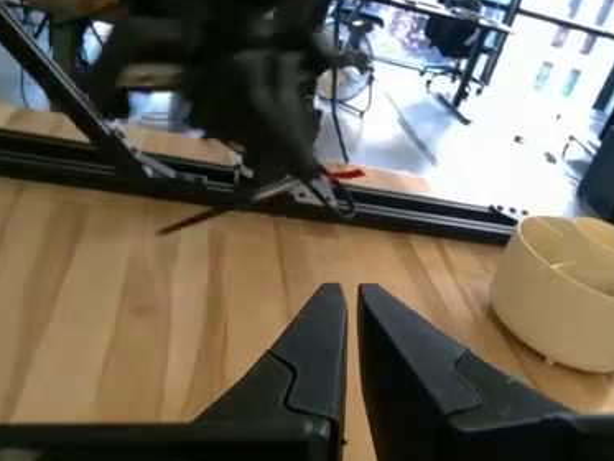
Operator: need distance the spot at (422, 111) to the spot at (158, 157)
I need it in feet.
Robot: About 12.6 ft
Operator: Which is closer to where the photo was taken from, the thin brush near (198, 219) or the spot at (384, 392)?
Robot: The spot at (384, 392)
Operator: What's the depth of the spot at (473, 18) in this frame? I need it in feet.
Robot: About 13.5 ft
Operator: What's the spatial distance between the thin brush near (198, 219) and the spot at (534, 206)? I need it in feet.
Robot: About 9.3 ft
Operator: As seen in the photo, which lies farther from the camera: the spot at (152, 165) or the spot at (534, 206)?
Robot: The spot at (534, 206)
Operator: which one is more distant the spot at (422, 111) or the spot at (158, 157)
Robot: The spot at (422, 111)
